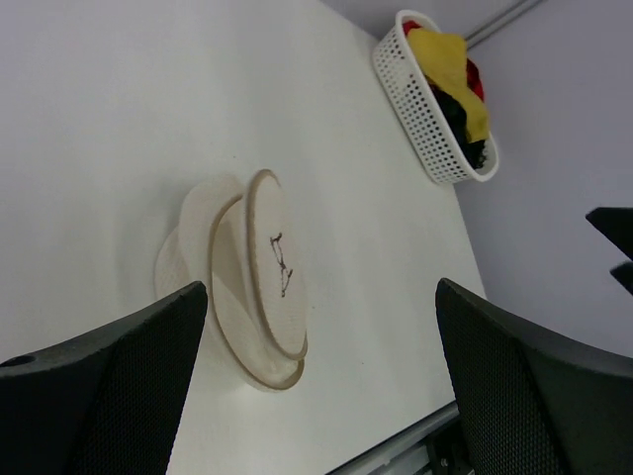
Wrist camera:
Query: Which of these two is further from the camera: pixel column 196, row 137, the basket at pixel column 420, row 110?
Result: basket at pixel column 420, row 110
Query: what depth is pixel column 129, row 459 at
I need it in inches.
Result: 3.6
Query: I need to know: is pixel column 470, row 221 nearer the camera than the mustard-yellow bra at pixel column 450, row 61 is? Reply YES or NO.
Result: NO.
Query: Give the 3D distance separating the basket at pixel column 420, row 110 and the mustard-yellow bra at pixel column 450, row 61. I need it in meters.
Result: 0.147
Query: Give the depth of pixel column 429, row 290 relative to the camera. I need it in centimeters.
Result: 63.9
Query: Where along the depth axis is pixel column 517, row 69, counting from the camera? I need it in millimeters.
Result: 820
